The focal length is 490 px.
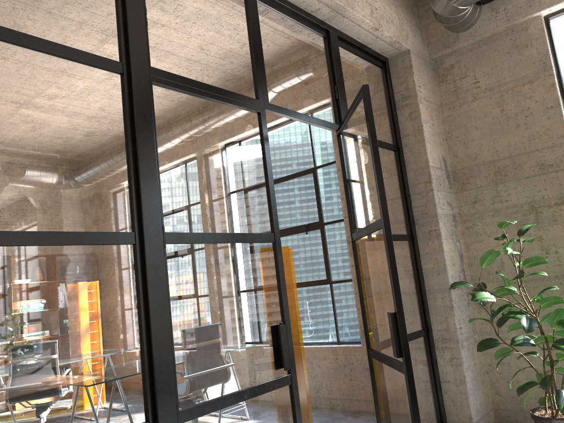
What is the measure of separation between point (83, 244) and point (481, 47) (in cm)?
370

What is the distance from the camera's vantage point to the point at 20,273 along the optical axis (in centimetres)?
167

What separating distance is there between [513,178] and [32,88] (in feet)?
11.6

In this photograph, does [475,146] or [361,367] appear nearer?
[475,146]

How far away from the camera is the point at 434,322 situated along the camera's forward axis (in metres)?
3.88

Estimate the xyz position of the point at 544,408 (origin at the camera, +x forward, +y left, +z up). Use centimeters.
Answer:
(328, -177, -132)

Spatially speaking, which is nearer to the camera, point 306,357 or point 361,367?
point 361,367

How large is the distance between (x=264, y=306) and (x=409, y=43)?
275 centimetres

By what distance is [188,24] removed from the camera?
99.2 inches

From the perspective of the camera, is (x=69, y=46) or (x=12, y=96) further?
(x=69, y=46)

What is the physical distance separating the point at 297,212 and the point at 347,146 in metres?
2.35

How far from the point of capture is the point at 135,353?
1.94 metres

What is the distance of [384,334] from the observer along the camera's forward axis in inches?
110

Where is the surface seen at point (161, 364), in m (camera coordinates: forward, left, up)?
(1.98, 0.49, -0.62)

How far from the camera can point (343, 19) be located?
352 centimetres

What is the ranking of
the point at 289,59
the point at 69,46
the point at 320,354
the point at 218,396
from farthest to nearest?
the point at 320,354 > the point at 289,59 > the point at 218,396 > the point at 69,46

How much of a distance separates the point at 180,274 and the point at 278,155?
366 centimetres

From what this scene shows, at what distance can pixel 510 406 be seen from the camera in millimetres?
3901

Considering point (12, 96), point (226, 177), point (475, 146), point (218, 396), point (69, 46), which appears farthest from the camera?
point (475, 146)

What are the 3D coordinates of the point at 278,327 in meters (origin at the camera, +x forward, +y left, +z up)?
(2.60, 0.02, -0.62)

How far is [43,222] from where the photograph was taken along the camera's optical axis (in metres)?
1.77

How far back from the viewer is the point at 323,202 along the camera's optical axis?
5266 millimetres

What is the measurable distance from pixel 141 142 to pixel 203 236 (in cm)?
52
